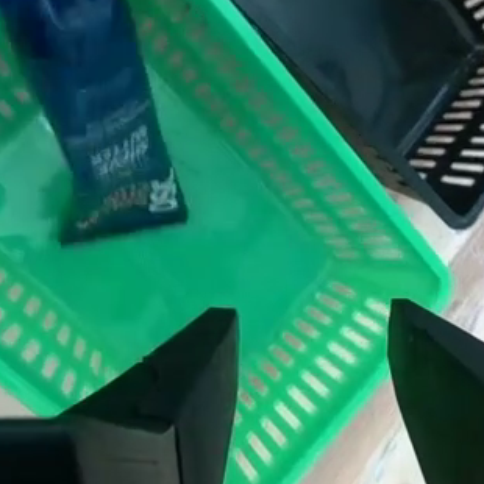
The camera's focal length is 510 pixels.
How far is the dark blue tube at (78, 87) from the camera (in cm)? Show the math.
Physical size ≈ 3.0 cm
Endpoints: (39, 99), (143, 68)
Size in the image = √((143 - 39)² + (99 - 68)²) = 109 px
Distance from the camera = focal length · physical size / size in the image = 510 · 3.0 / 109 = 14.0 cm
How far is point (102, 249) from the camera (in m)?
0.192
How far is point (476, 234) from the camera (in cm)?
25.4
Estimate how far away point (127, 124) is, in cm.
15.1
